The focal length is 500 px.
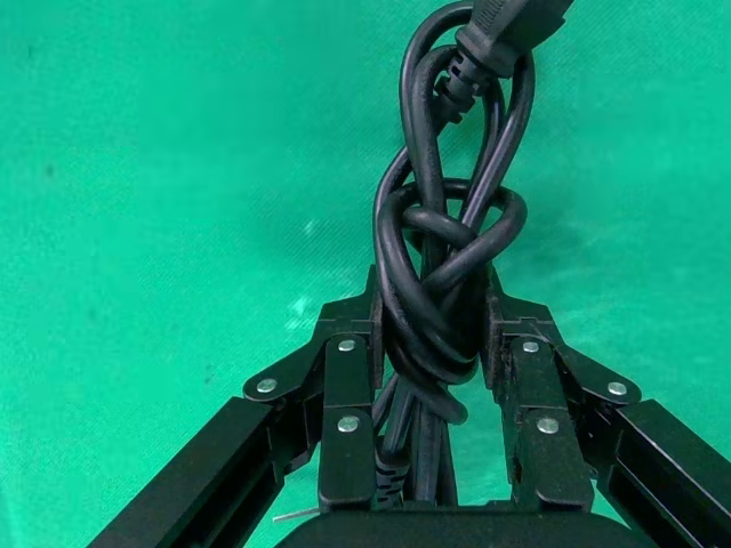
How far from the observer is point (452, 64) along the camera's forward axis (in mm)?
133

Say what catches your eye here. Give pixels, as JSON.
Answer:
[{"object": "power cord", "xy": [438, 244]}]

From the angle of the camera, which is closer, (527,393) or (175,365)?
(527,393)

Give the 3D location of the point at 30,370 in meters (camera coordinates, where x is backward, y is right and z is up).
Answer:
(-0.227, -0.146, -0.042)

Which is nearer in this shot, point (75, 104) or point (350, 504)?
point (350, 504)

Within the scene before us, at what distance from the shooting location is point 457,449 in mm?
208

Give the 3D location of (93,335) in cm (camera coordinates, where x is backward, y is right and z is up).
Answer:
(-21.9, -11.5, -2.6)

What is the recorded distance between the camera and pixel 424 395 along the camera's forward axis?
0.144 metres

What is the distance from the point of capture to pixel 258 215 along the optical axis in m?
0.197

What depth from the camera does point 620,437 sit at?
9.9 cm

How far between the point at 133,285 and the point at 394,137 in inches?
4.83

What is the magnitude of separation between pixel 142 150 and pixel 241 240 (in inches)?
1.99

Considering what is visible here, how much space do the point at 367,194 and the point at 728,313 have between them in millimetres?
146

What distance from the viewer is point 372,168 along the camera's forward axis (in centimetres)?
18.7

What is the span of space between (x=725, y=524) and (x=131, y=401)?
0.219m

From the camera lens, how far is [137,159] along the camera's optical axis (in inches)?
7.84

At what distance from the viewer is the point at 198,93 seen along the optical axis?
0.190 metres
